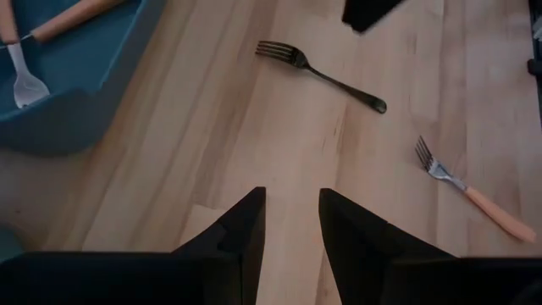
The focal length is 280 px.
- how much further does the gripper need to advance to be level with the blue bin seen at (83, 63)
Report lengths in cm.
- 16.2cm
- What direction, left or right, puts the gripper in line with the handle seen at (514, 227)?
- Right
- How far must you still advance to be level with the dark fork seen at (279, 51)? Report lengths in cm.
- 23.4cm
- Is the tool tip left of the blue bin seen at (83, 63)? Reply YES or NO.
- NO
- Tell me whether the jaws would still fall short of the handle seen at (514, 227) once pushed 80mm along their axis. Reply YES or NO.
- YES
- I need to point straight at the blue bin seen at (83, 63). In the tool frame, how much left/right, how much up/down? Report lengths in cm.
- Left 18.2cm; up 5.0cm
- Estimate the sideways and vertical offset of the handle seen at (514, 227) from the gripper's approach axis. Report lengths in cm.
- Right 29.5cm; down 14.7cm
